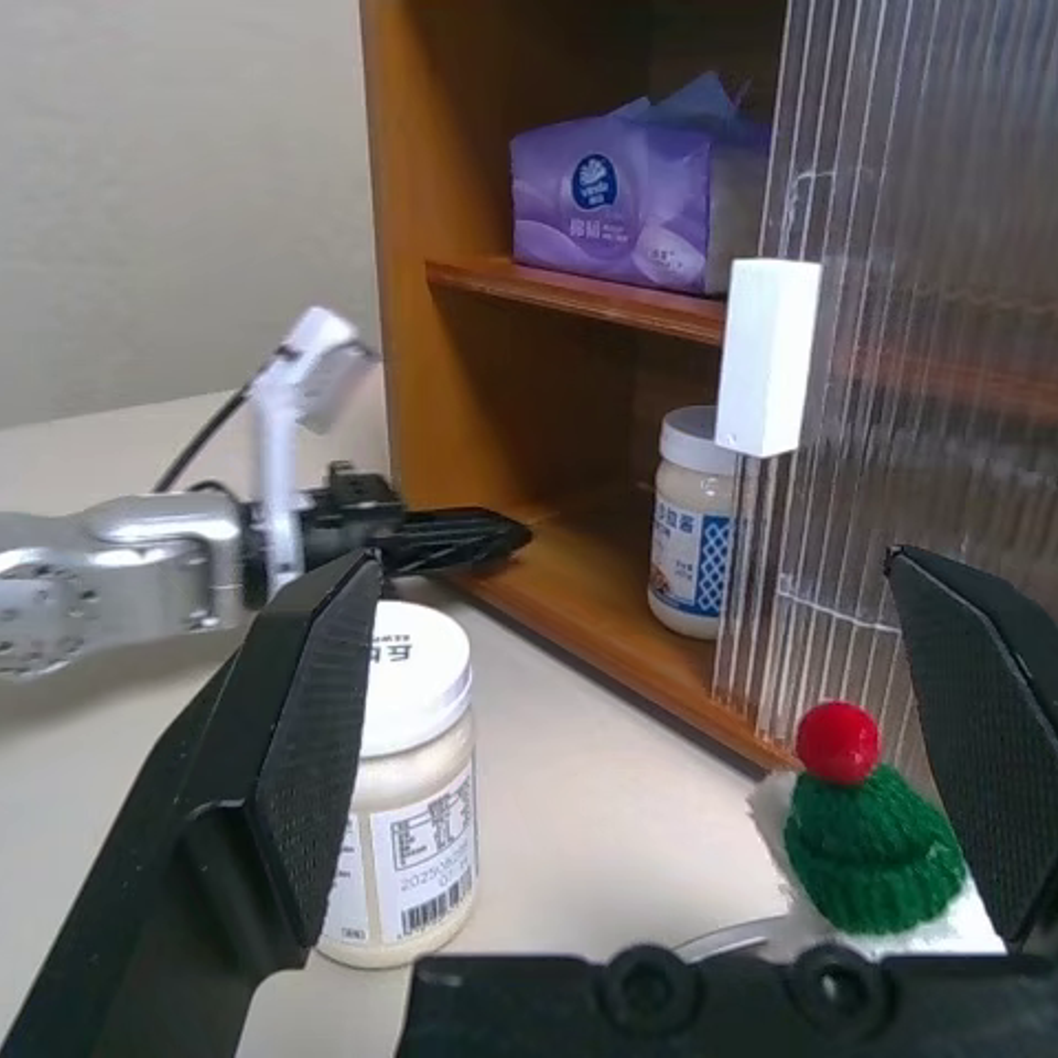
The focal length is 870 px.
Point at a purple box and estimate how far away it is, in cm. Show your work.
Position in the image: (624, 199)
Edges: (621, 280), (645, 123)
Span in the image = sqrt((645 - 621)**2 + (280 - 123)**2) = 159 px
Actual span ~ 5.8 cm
Depth = focal length * actual span / span in the image = 870 * 5.8 / 159 = 31.7 cm
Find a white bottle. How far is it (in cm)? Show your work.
Position in the image: (408, 865)
Edges: (389, 965), (449, 618)
Span in the image = sqrt((449 - 389)**2 + (965 - 618)**2) = 352 px
Actual span ~ 10.0 cm
Depth = focal length * actual span / span in the image = 870 * 10.0 / 352 = 24.7 cm
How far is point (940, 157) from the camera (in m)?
0.217
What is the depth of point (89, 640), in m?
0.316
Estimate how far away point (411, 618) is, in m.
0.253
